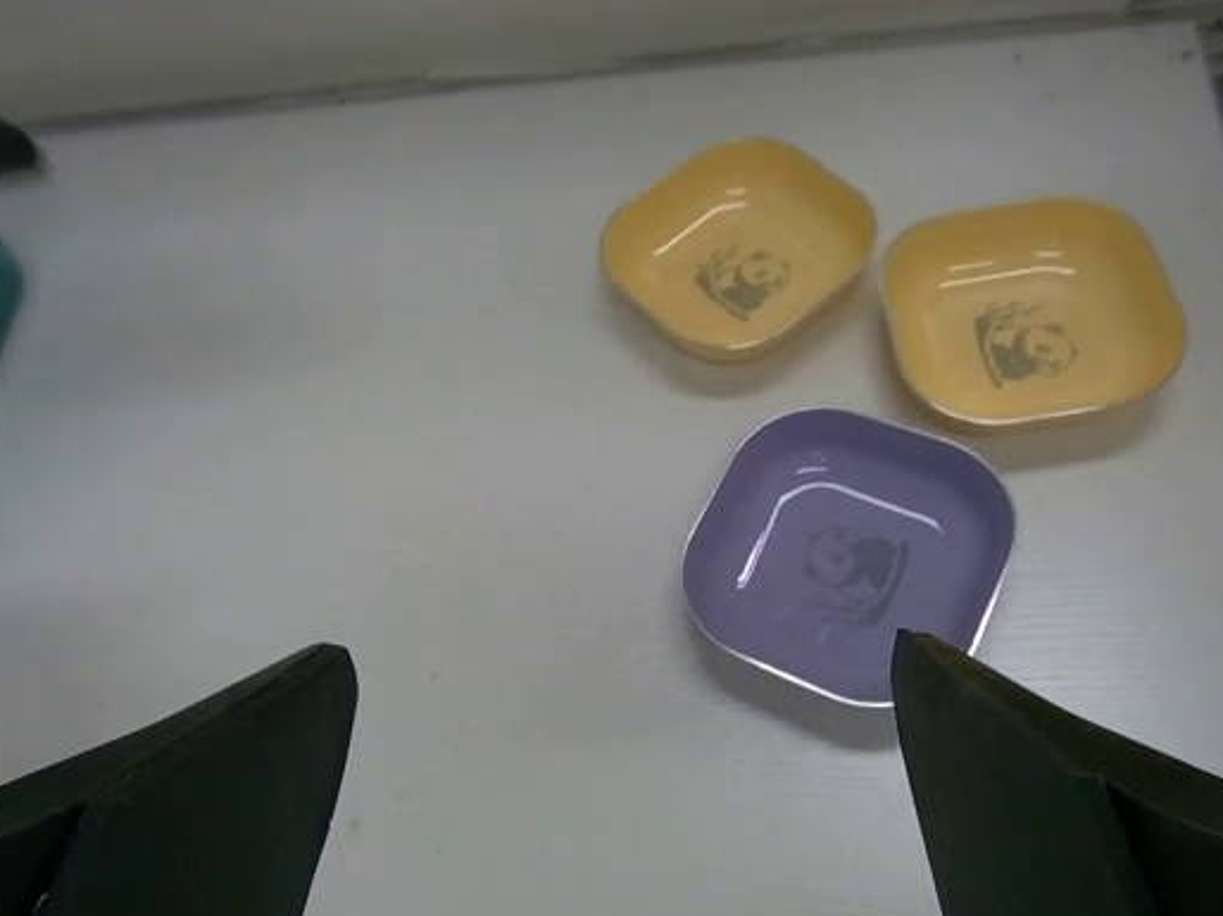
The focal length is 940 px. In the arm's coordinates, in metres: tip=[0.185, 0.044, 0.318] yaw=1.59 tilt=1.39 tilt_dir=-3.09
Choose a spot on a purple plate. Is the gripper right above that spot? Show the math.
Purple plate: at (848, 531)
Where the gripper would land: (769, 913)
Gap right in the picture ≈ 0.051 m
Gap up in the picture ≈ 0.181 m
Picture right, in the arm's axes = (cos(yaw), sin(yaw)) = (cos(1.59), sin(1.59)) = (-0.019, 1.000)
Picture up, in the arm's axes = (-sin(yaw), cos(yaw)) = (-1.000, -0.019)
Move = gap right × picture right + gap up × picture up = 0.051 × (-0.019, 1.000) + 0.181 × (-1.000, -0.019) = (-0.182, 0.048) m
New position = tip + move = (0.185, 0.044) + (-0.182, 0.048) = (0.003, 0.092) m
Length of the move = √((-0.182)² + 0.048²) = 0.188 m
Lined up (within 0.02 m)? 0.188 ≥ 0.02, so no
